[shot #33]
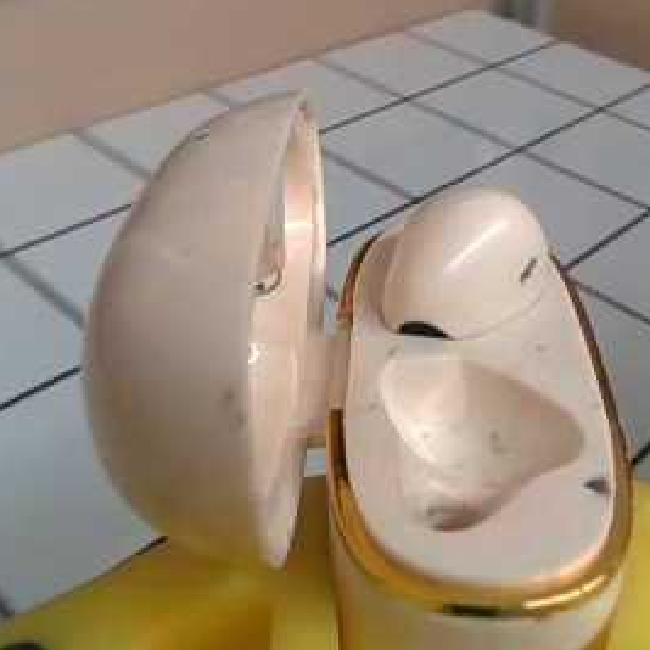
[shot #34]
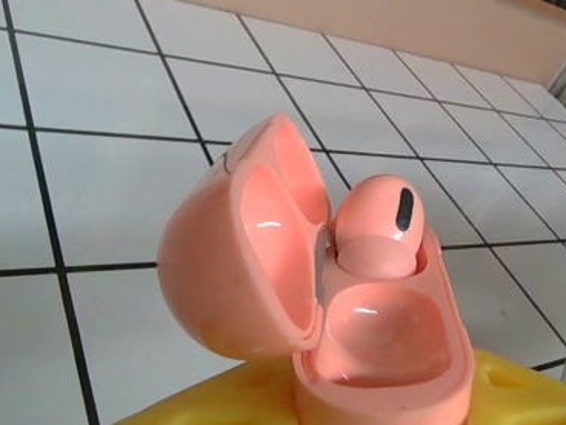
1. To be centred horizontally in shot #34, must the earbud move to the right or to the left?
left
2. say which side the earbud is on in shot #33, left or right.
right
